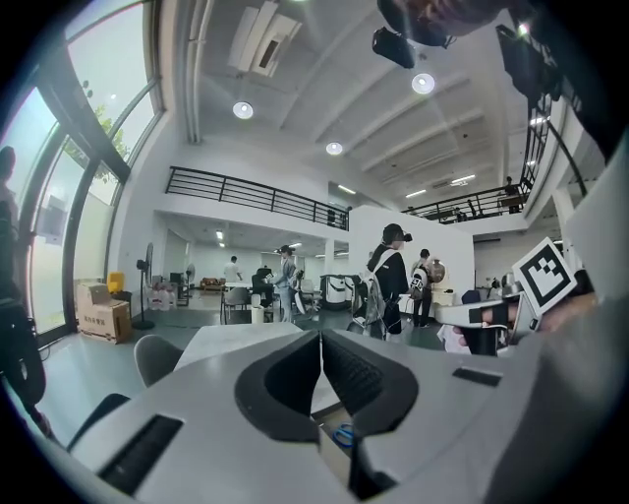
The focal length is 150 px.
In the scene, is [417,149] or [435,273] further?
[417,149]

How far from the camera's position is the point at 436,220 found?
13.391ft

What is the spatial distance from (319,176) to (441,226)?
13.937 ft

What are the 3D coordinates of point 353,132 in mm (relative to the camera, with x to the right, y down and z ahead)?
(1306, -4299, 4311)

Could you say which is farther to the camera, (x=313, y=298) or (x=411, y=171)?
(x=411, y=171)

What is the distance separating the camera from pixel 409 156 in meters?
4.730

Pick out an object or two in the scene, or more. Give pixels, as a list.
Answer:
- scissors [342, 435]

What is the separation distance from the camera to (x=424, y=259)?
9.756 ft

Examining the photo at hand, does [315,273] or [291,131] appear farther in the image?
[315,273]

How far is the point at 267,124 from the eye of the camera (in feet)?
12.799

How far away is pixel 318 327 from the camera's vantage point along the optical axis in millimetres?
2796

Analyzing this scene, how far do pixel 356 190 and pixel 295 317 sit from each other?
544.0cm

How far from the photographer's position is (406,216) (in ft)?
11.602

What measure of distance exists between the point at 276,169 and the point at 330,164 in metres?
2.255

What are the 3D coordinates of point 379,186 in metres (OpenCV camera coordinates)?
(3.162, -3.348, 6.694)

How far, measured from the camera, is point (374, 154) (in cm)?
512.6

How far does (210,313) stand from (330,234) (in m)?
4.219

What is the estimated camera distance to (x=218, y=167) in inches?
134.97
